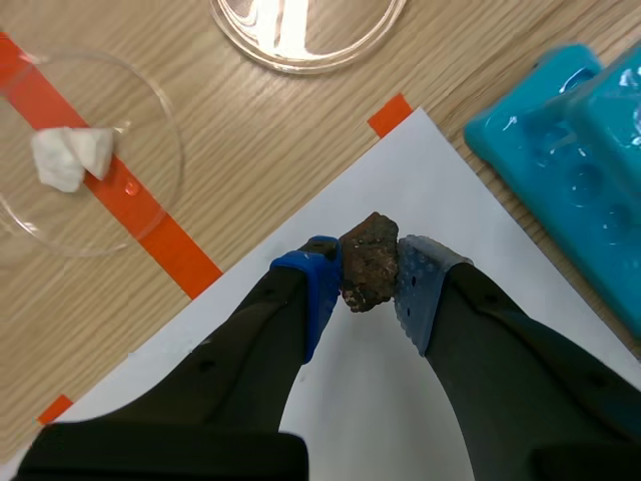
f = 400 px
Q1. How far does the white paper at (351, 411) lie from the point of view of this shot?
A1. Roughly 0.191 m from the viewpoint.

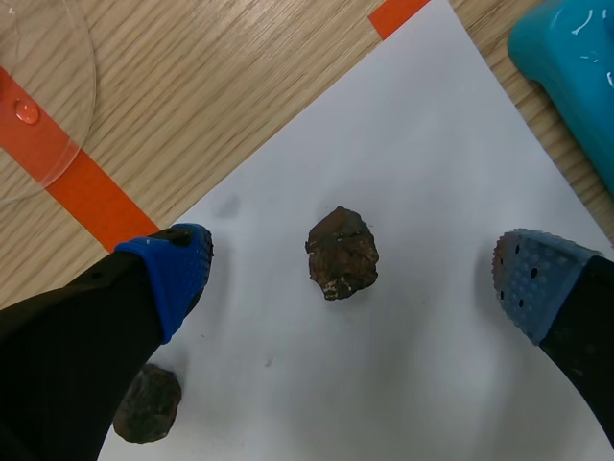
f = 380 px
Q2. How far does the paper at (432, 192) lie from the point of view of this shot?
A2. Roughly 0.126 m from the viewpoint.

